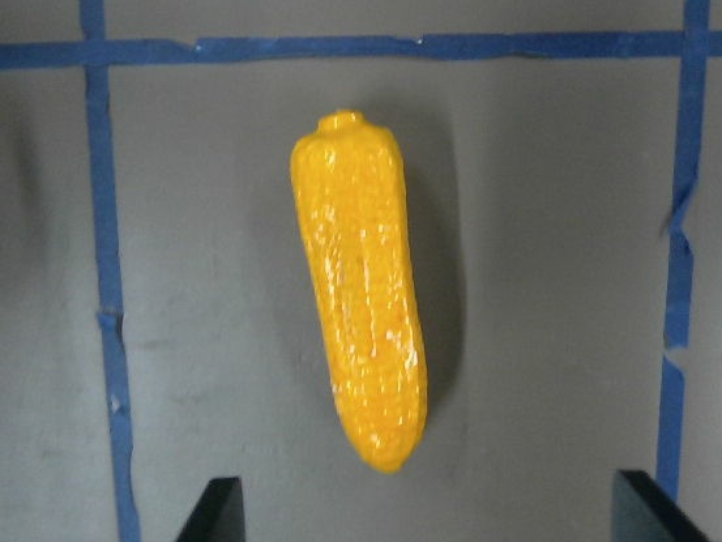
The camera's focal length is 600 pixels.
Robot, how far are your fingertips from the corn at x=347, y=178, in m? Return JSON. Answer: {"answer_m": 0.105}
